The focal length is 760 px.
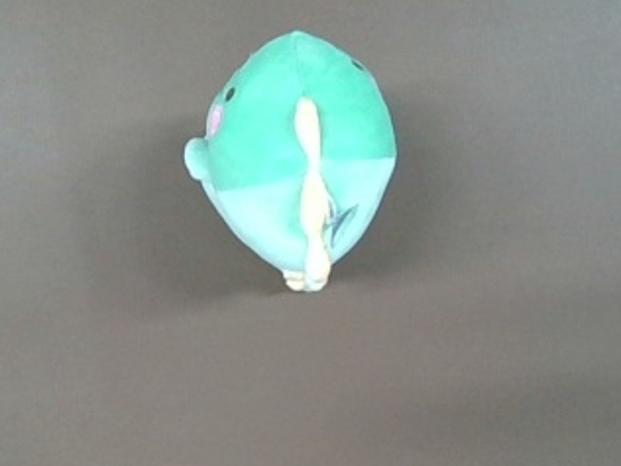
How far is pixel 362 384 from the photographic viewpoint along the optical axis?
1.937 ft

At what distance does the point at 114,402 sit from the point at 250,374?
0.11 meters

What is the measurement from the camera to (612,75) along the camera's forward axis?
58.7 cm

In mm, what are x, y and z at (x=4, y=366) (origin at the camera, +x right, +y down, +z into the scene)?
(-238, 103, 567)

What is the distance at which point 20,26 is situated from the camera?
0.55 metres

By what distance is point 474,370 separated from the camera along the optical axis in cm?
59.6

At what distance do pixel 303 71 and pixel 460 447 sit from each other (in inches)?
13.56

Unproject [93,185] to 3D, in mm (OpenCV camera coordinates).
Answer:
(-162, -35, 563)

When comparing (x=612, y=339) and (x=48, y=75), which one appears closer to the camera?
(x=48, y=75)

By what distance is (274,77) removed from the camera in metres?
0.40

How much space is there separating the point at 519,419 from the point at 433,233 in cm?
16.5

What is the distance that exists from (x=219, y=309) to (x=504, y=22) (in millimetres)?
294

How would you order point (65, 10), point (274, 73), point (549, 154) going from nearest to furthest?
point (274, 73)
point (65, 10)
point (549, 154)

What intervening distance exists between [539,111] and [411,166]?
0.10 meters

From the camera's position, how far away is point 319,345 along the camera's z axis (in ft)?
1.92

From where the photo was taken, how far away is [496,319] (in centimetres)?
59.4

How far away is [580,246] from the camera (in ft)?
1.95

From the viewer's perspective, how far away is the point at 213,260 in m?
0.57

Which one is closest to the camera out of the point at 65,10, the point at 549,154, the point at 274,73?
the point at 274,73

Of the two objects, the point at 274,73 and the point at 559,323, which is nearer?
the point at 274,73

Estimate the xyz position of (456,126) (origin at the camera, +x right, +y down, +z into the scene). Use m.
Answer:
(0.106, -0.076, 0.581)

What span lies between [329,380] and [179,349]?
0.12m

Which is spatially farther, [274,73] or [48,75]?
[48,75]
